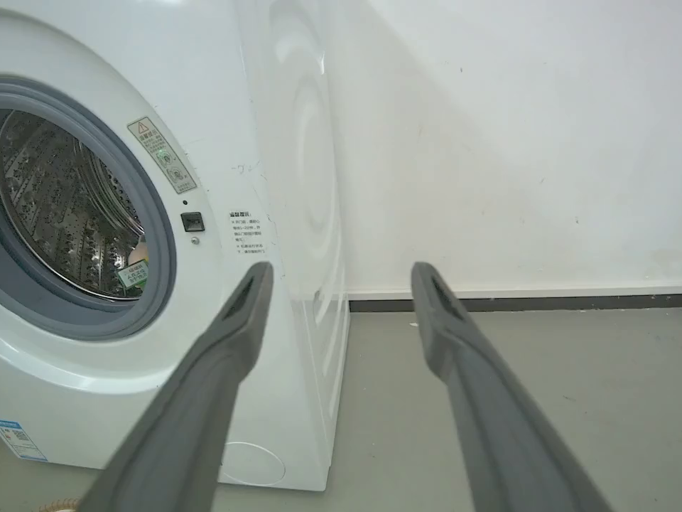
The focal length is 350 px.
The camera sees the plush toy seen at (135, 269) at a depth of 59 cm.
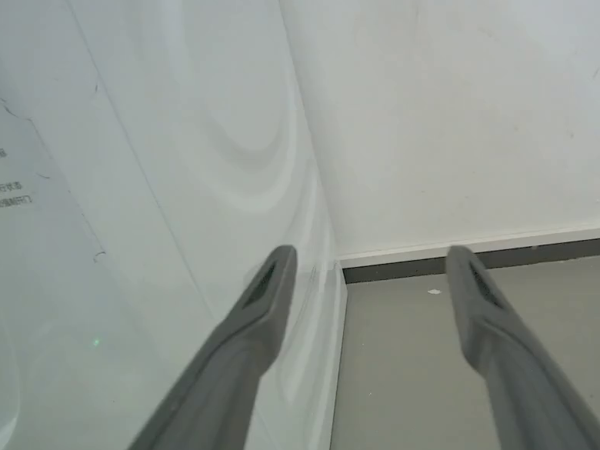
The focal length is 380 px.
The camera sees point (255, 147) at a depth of 39 cm.
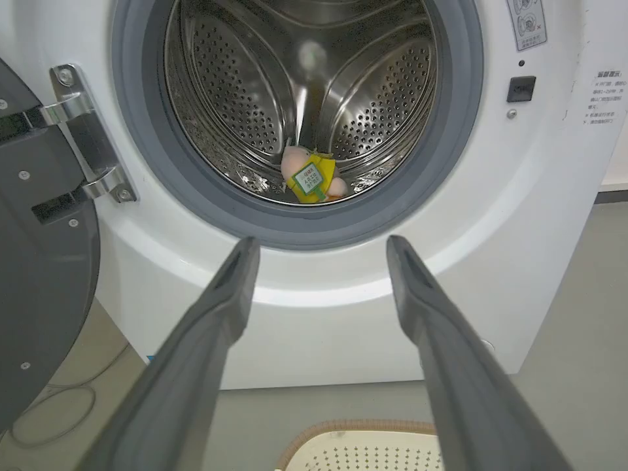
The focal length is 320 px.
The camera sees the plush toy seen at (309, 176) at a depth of 49 cm.
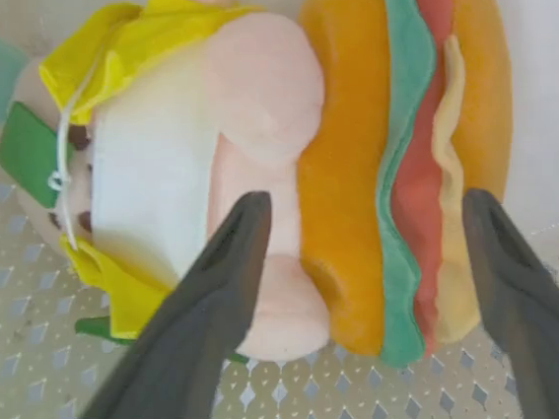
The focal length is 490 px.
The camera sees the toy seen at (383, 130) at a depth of 12 cm.
